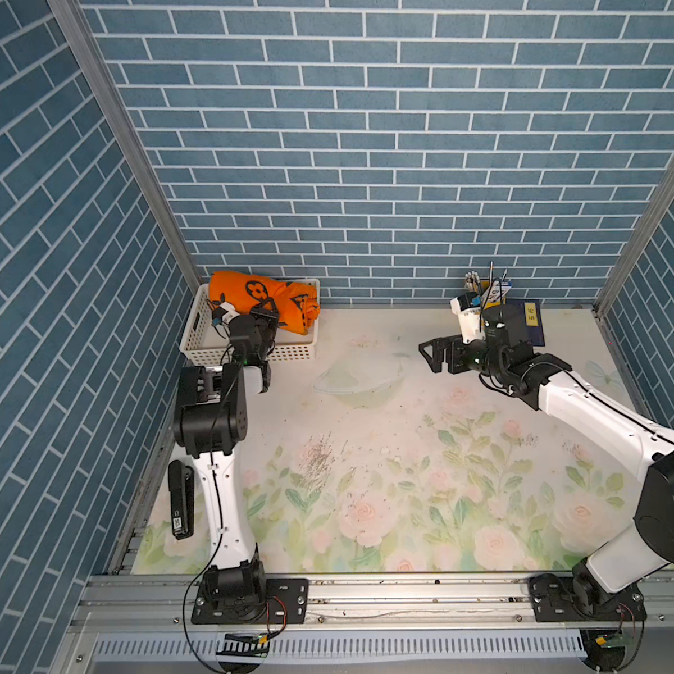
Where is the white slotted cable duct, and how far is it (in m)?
(351, 647), 0.710 m
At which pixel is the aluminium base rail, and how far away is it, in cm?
(104, 602), 76.1 cm
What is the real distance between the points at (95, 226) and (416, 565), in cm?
89.5
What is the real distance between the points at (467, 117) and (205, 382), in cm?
72.6
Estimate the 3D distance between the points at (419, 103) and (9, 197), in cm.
70.9
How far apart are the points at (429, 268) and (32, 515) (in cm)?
97.3
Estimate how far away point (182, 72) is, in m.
0.793
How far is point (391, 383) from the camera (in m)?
1.063
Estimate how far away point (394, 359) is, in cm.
112.1
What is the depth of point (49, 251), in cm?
68.1
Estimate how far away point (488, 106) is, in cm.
84.2
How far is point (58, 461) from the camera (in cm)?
69.9
